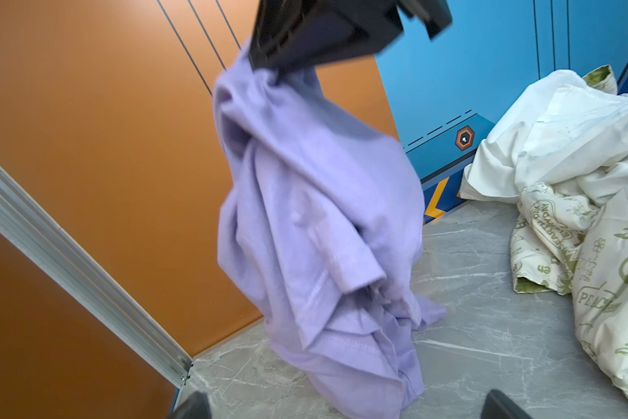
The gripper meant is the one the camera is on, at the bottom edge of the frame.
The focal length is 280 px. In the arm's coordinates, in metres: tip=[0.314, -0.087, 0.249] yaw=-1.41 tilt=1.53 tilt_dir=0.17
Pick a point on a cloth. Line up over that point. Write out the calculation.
Cloth: pixel (356, 191)
Going straight down, the gripper lands: below the picture
Error right in the picture ≈ 0.019 m
Error up in the picture ≈ 0.113 m
Picture right, in the arm's axes = (cos(yaw), sin(yaw)) = (cos(-1.41), sin(-1.41)) = (0.160, -0.987)
Picture up, in the arm's axes = (-sin(yaw), cos(yaw)) = (0.987, 0.160)
Move = error right × picture right + error up × picture up = 0.019 × (0.160, -0.987) + 0.113 × (0.987, 0.160) = (0.115, -0.001) m
New position = tip + move = (0.314, -0.087) + (0.115, -0.001) = (0.429, -0.088) m
Length of the move = √(0.115² + (-0.001)²) = 0.115 m
Lined up before the move (within 0.02 m)? 0.115 ≥ 0.02, so no
